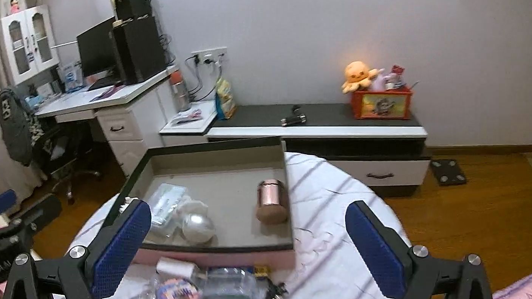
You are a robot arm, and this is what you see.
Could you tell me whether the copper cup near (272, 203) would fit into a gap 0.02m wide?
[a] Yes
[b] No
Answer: [b] No
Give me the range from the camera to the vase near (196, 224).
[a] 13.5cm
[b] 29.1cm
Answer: [b] 29.1cm
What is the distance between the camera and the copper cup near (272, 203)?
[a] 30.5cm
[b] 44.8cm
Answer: [a] 30.5cm
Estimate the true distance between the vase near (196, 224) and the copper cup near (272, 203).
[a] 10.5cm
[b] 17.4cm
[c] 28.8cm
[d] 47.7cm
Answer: [a] 10.5cm
